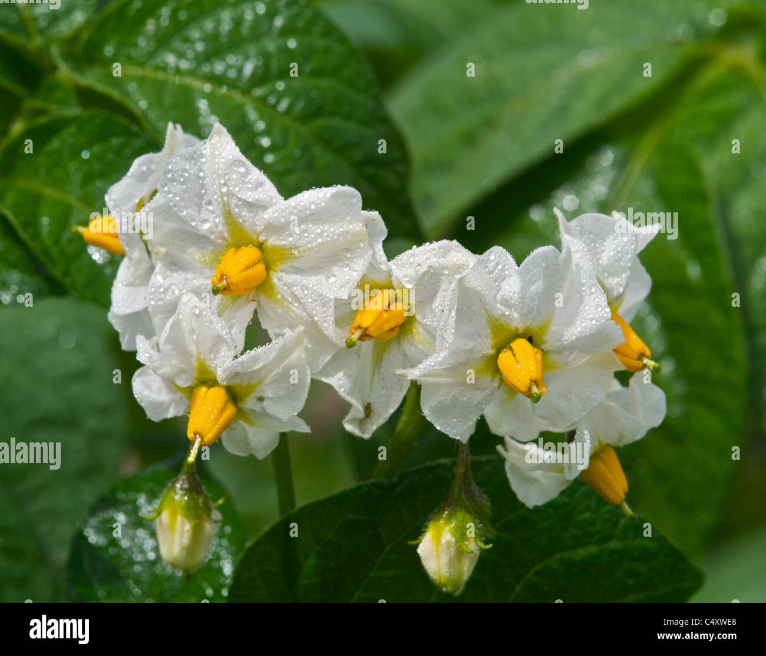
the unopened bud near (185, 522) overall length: 14 mm
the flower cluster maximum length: 75 mm
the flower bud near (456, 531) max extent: 19 mm
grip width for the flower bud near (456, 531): 8 mm
